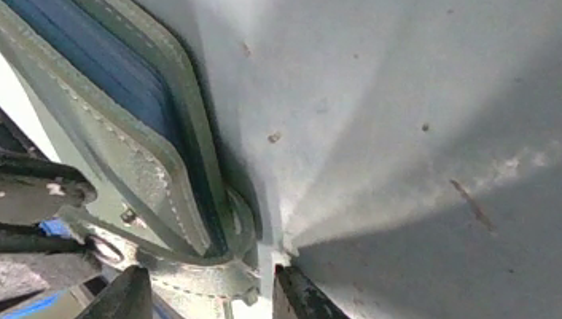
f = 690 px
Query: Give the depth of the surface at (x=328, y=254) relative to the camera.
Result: Approx. 12.4cm
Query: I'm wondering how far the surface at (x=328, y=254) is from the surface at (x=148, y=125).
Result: Approx. 3.9cm
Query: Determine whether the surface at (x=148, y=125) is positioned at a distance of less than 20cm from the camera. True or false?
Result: True
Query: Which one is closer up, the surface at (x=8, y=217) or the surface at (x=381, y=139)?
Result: The surface at (x=381, y=139)
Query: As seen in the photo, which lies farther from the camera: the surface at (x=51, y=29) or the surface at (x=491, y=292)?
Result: The surface at (x=51, y=29)
